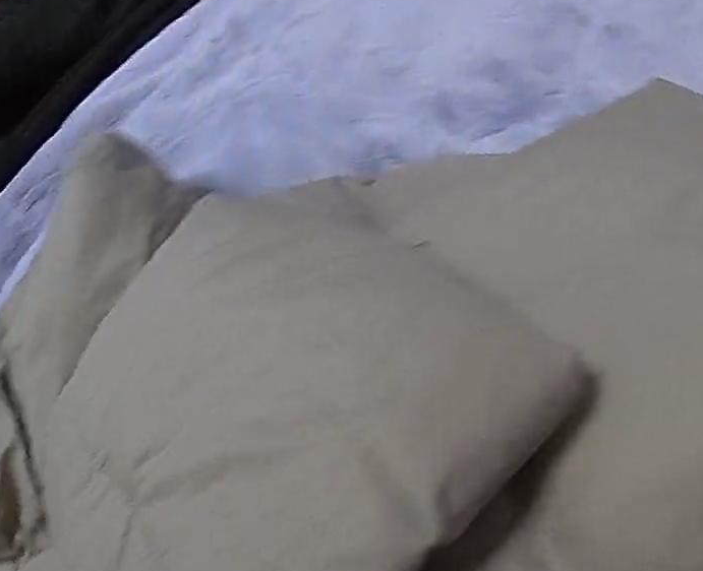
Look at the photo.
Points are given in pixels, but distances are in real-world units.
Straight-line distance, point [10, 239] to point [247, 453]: 284 mm.
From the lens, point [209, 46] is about 333 mm away.
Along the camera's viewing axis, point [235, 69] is 309 mm out.
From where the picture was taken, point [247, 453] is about 120 mm away.
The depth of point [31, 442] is 189 mm.
